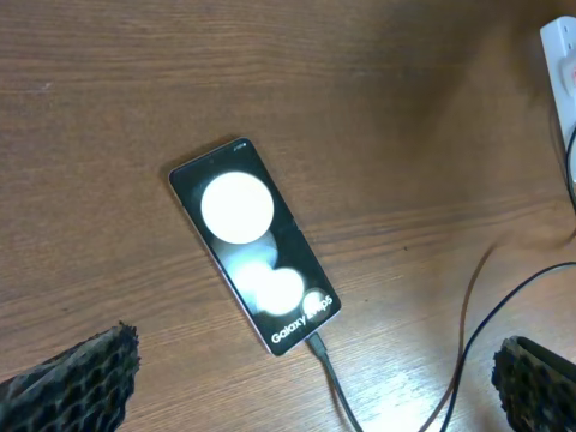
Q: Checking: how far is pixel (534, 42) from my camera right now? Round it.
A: 46 cm.
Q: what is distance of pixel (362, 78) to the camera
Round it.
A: 37 cm.
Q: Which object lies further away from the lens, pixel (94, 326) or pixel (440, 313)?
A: Pixel (440, 313).
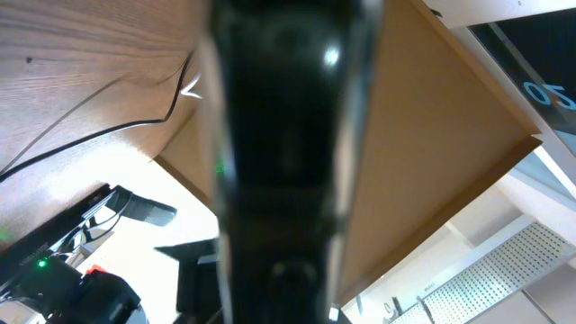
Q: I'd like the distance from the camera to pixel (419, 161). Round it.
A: 88 cm.
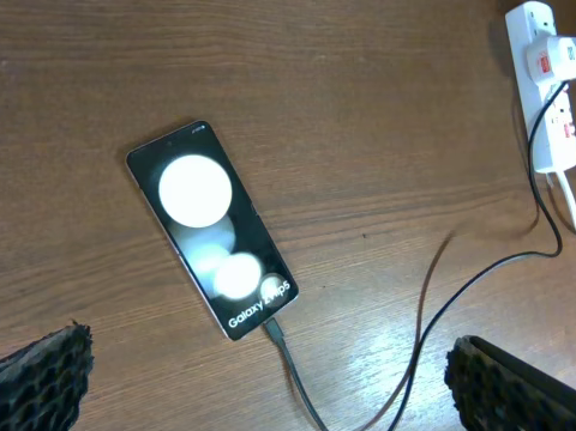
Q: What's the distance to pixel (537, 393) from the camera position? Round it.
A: 7 cm.
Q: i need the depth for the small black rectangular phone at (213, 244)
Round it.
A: 30 cm.
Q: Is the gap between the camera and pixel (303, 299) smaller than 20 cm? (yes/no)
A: No.
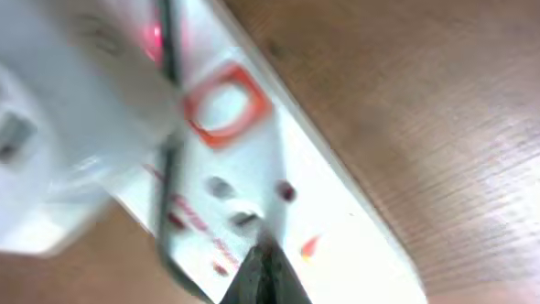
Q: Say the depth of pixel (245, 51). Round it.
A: 9 cm.
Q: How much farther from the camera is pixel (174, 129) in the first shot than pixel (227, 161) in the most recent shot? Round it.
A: 21 cm.
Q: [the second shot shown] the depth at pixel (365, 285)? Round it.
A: 99 cm.
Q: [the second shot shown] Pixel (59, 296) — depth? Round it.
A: 39 cm.
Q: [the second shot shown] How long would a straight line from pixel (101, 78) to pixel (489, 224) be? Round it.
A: 277 cm.
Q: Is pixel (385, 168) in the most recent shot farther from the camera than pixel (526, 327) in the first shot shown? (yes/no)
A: No.
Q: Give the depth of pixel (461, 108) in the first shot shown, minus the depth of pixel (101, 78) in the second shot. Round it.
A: 16 cm.
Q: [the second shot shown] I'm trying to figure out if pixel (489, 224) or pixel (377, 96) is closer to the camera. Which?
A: Pixel (377, 96).
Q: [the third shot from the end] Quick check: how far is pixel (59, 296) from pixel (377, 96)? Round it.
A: 80 cm.
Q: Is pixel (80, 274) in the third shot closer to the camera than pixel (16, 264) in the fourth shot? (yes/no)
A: No.
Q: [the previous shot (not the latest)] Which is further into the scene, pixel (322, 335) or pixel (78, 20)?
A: Pixel (322, 335).
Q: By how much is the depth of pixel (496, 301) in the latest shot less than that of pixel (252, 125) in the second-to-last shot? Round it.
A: 22 cm.
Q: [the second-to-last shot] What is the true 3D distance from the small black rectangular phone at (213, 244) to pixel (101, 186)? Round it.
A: 9 cm.
